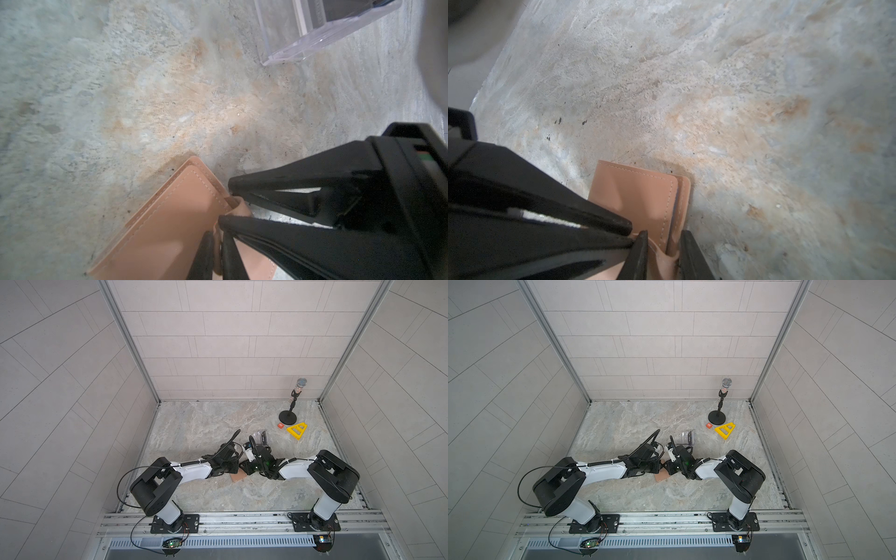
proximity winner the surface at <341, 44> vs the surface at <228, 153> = The surface at <228, 153>
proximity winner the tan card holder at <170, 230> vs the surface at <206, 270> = The surface at <206, 270>
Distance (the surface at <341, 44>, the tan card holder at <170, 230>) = 269 millimeters
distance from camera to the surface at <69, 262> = 81 millimeters
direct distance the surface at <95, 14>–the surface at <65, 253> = 122 millimeters
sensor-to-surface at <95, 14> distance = 88 millimeters
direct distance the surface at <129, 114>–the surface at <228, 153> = 71 millimeters
